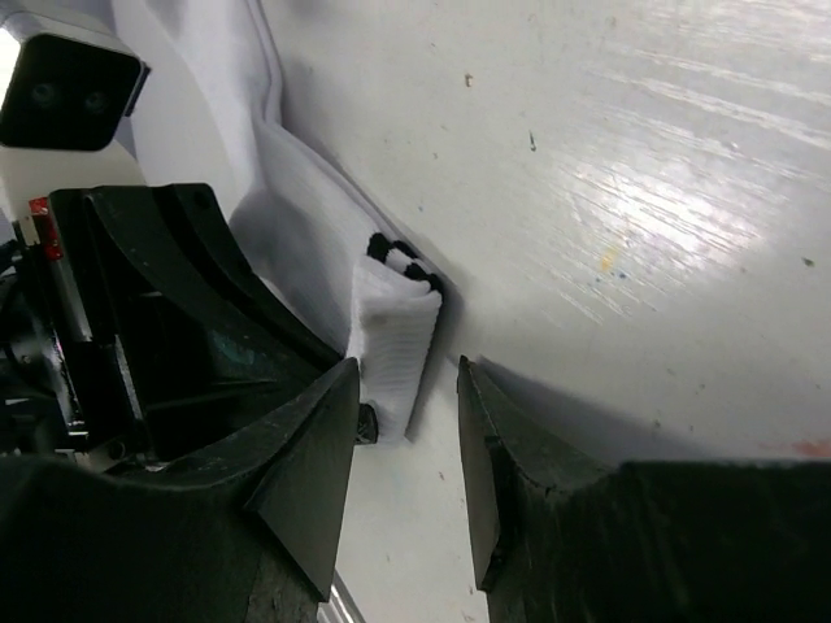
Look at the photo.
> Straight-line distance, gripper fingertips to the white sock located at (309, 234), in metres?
0.092
